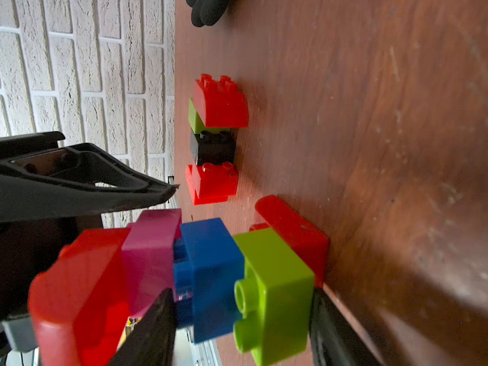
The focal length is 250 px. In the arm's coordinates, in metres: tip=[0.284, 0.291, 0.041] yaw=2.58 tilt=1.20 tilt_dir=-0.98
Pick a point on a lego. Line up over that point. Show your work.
Lego: pixel (275, 289)
Going straight down, the gripper lands at: (246, 302)
Error right in the picture ≈ 0.019 m
Error up in the picture ≈ 0.015 m
Picture right, in the arm's axes = (cos(yaw), sin(yaw)) = (cos(2.58), sin(2.58)) = (-0.846, 0.533)
Picture up, in the arm's axes = (-sin(yaw), cos(yaw)) = (-0.533, -0.846)
Move = error right × picture right + error up × picture up = 0.019 × (-0.846, 0.533) + 0.015 × (-0.533, -0.846) = (-0.024, -0.003) m
New position = tip + move = (0.284, 0.291) + (-0.024, -0.003) = (0.260, 0.288) m
Distance to move = √((-0.024)² + (-0.003)²) = 0.024 m
Lined up before moving (within 0.02 m)? 0.024 ≥ 0.02, so no
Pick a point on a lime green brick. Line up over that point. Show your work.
Lime green brick: pixel (194, 119)
Going straight down, the gripper lands at: (246, 302)
Error right in the picture ≈ -0.118 m
Error up in the picture ≈ 0.075 m
Picture right, in the arm's axes = (cos(yaw), sin(yaw)) = (cos(2.58), sin(2.58)) = (-0.846, 0.533)
Picture up, in the arm's axes = (-sin(yaw), cos(yaw)) = (-0.533, -0.846)
Move = error right × picture right + error up × picture up = -0.118 × (-0.846, 0.533) + 0.075 × (-0.533, -0.846) = (0.060, -0.126) m
New position = tip + move = (0.284, 0.291) + (0.060, -0.126) = (0.344, 0.165) m
Distance to move = √(0.060² + (-0.126)²) = 0.140 m
Lined up before moving (within 0.02 m)? 0.140 ≥ 0.02, so no
